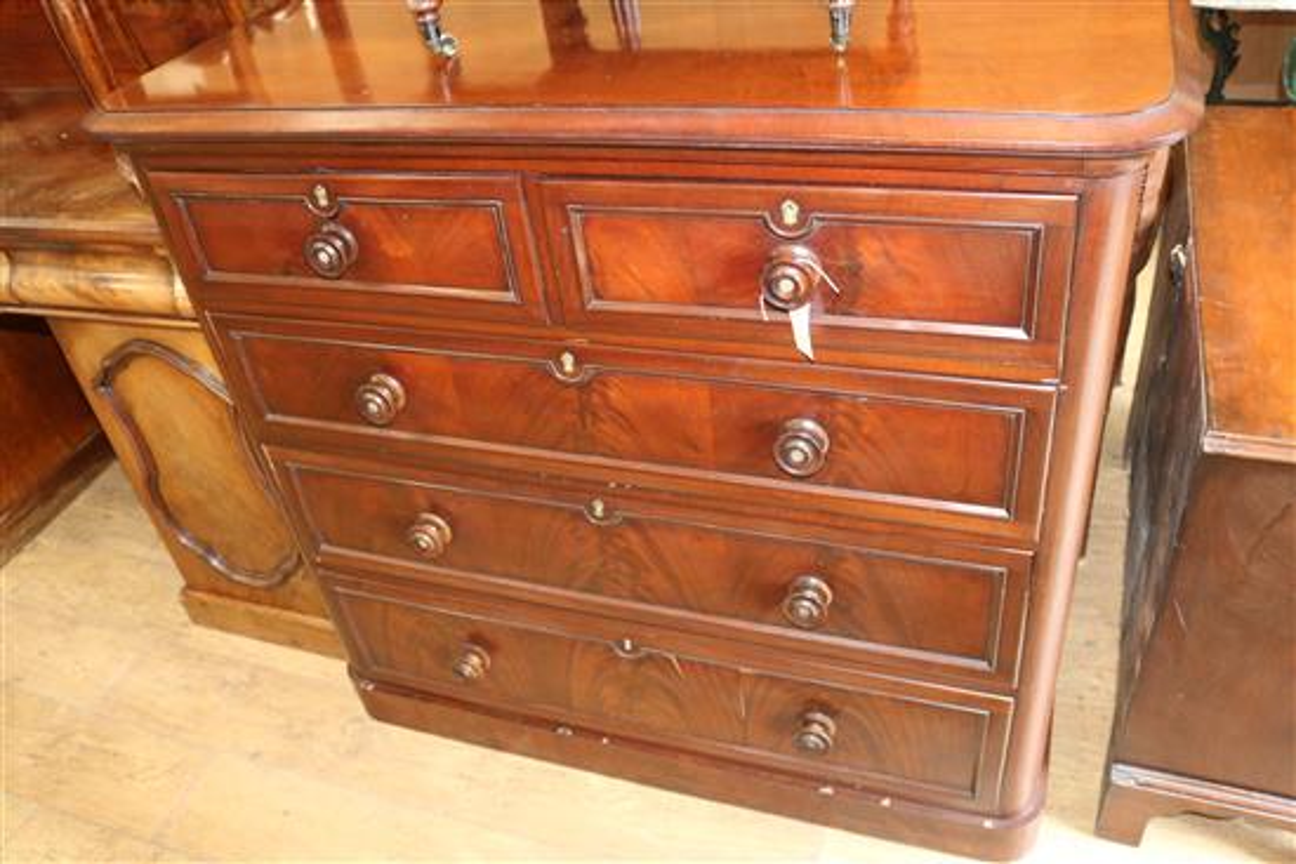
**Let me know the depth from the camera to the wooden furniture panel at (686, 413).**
The camera is 1.93 m from the wooden furniture panel at (686, 413).

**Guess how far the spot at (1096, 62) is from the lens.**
Around 1.63 m.

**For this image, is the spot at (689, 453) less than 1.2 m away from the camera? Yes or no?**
no

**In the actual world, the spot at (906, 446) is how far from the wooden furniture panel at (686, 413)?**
About 0.27 m, straight-line.

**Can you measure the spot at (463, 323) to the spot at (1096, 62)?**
Approximately 0.80 m.

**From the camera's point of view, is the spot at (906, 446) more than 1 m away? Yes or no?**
yes

